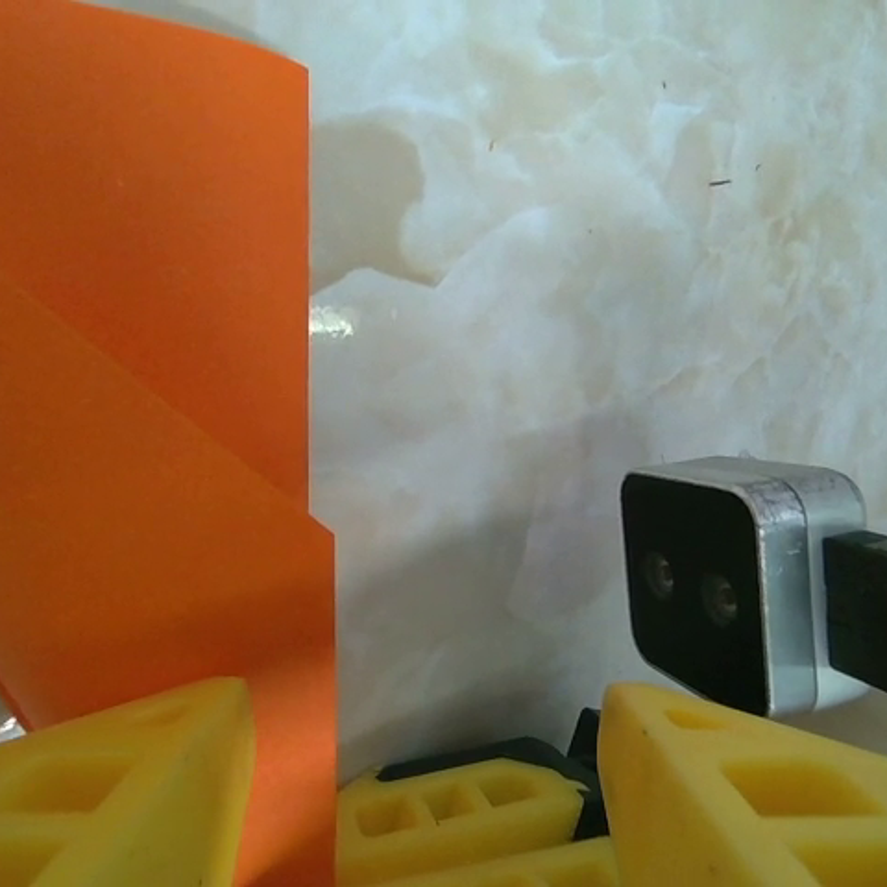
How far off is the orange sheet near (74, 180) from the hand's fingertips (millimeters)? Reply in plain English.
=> From the end effector fingertips to the orange sheet near (74, 180) it is 80mm.
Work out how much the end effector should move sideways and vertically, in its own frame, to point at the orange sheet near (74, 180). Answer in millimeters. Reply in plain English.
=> In the gripper's own frame, pointing the fingers straight at the orange sheet near (74, 180) calls for a shift of 44mm to the left and 63mm up.
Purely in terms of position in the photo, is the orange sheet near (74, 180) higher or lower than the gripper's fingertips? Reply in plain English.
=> The orange sheet near (74, 180) is higher in the photo.
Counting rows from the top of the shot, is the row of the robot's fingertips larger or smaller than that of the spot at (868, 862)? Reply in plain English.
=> The row number is smaller for the robot's fingertips.
